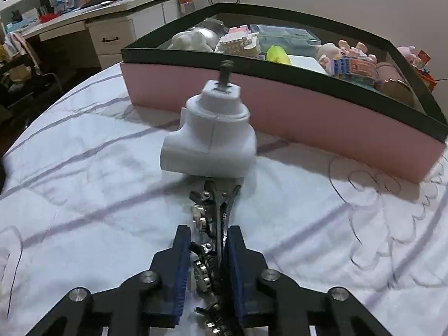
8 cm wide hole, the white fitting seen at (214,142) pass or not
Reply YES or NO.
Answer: YES.
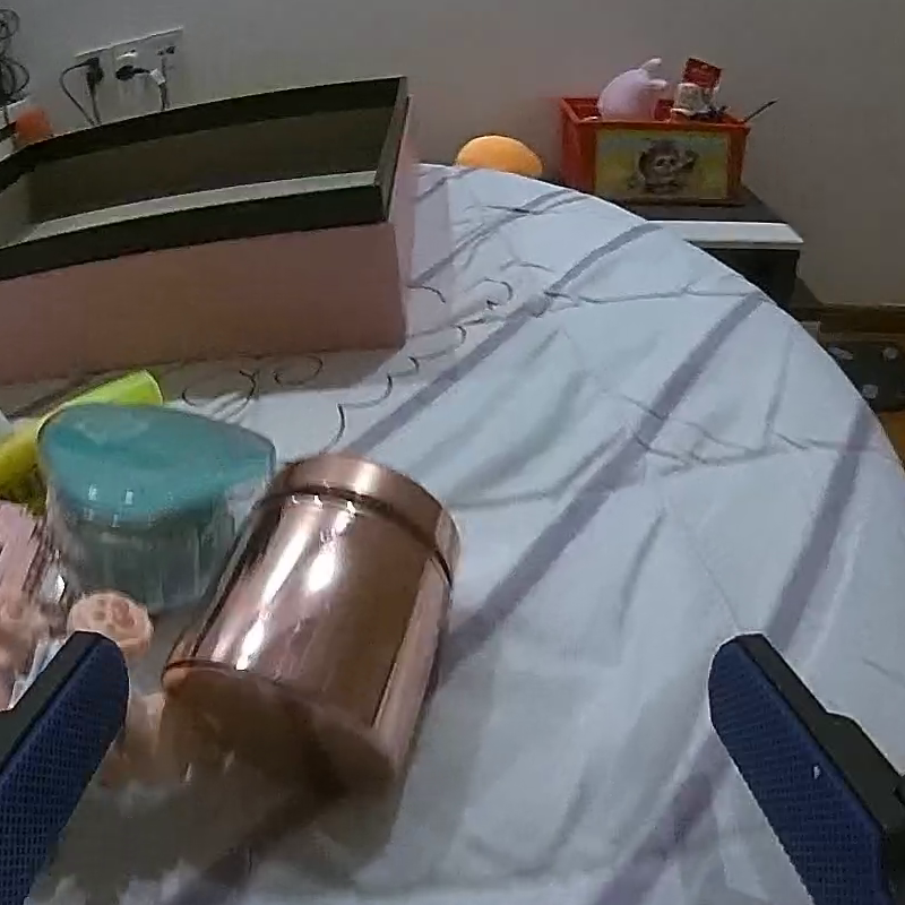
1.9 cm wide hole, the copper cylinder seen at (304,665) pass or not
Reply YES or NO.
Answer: NO.
